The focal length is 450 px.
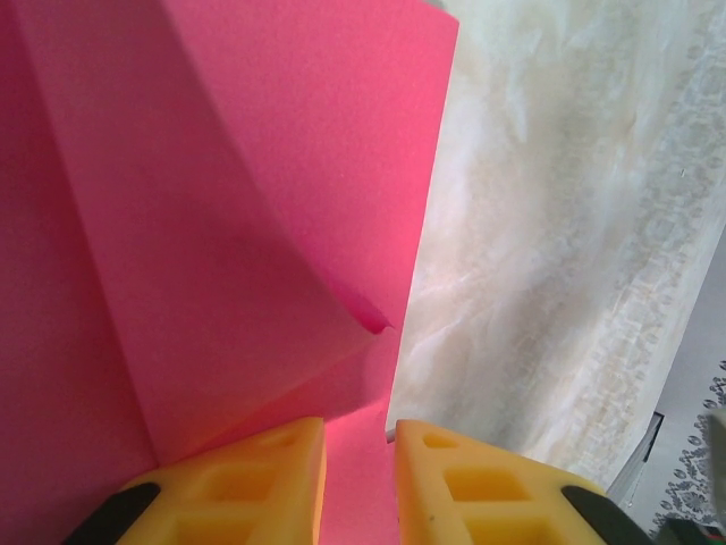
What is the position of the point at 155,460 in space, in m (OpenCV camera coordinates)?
(-0.031, 0.028, 0.068)

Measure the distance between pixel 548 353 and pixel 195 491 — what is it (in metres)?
0.16

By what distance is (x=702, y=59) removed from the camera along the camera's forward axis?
20.6 cm

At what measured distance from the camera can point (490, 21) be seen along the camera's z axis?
91mm

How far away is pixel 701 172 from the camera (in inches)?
11.24

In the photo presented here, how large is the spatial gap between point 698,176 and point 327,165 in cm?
31.1

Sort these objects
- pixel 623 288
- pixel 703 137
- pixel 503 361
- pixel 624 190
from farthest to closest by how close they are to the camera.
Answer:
pixel 703 137 > pixel 623 288 > pixel 624 190 > pixel 503 361

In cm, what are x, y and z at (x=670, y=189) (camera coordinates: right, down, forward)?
(17.4, -4.8, 24.3)

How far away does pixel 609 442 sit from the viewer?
0.37m

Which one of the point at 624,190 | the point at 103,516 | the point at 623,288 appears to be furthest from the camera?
the point at 623,288

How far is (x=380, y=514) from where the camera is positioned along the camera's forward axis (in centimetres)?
11.9

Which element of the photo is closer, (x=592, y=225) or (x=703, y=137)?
(x=592, y=225)

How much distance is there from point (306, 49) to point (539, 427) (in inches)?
7.99

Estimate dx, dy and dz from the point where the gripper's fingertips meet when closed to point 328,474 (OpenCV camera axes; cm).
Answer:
(-0.7, 0.9, 0.5)

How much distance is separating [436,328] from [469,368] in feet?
0.09

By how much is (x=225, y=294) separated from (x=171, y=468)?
0.092ft

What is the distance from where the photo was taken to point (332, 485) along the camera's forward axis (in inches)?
3.97

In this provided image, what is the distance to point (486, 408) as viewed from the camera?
0.509ft

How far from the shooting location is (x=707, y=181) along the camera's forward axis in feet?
1.02

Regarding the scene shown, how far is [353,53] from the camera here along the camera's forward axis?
70mm

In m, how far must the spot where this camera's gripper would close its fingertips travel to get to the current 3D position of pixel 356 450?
0.01

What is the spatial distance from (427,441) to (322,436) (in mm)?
21

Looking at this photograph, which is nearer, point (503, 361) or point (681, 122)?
point (503, 361)

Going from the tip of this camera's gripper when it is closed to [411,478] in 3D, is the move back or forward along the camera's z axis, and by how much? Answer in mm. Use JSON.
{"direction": "back", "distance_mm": 22}

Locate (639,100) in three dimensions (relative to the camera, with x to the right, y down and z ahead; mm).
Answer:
(106, -66, 165)

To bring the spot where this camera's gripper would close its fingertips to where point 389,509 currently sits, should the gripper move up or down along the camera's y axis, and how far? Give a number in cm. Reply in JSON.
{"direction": "down", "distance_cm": 2.9}

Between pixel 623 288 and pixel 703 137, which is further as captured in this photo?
pixel 703 137
